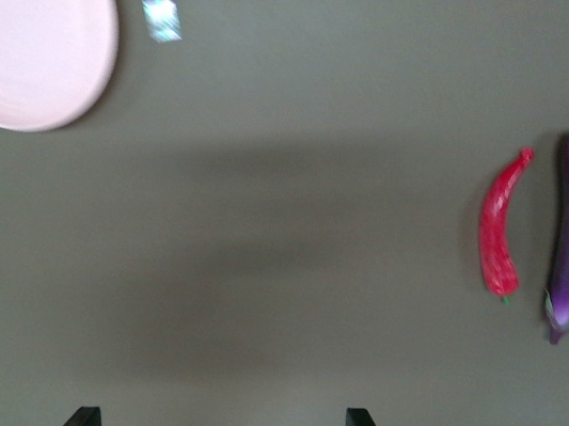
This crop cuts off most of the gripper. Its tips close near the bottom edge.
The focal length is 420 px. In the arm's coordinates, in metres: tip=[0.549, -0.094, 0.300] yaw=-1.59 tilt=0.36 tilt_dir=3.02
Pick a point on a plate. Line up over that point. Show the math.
Plate: at (24, 64)
Spot straight below the gripper: (250, 194)
Error right in the image ≈ -0.214 m
Error up in the image ≈ 0.130 m
Image right, in the arm's axes = (cos(yaw), sin(yaw)) = (cos(-1.59), sin(-1.59)) = (-0.019, -1.000)
Image up, in the arm's axes = (-sin(yaw), cos(yaw)) = (1.000, -0.019)
Move = error right × image right + error up × image up = -0.214 × (-0.019, -1.000) + 0.130 × (1.000, -0.019) = (0.134, 0.212) m
Goal = tip + move = (0.549, -0.094) + (0.134, 0.212) = (0.683, 0.118) m
Length of the move = √(0.134² + 0.212²) = 0.251 m
Lined up before moving (within 0.02 m)? 0.251 ≥ 0.02, so no
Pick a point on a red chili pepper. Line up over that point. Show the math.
Red chili pepper: at (500, 274)
Spot straight below the gripper: (250, 194)
Error right in the image ≈ 0.273 m
Error up in the image ≈ -0.087 m
Image right, in the arm's axes = (cos(yaw), sin(yaw)) = (cos(-1.59), sin(-1.59)) = (-0.019, -1.000)
Image up, in the arm's axes = (-sin(yaw), cos(yaw)) = (1.000, -0.019)
Move = error right × image right + error up × image up = 0.273 × (-0.019, -1.000) + (-0.087) × (1.000, -0.019) = (-0.092, -0.271) m
Goal = tip + move = (0.549, -0.094) + (-0.092, -0.271) = (0.457, -0.365) m
Length of the move = √((-0.092)² + (-0.271)²) = 0.286 m
Lined up before moving (within 0.02 m)? 0.286 ≥ 0.02, so no
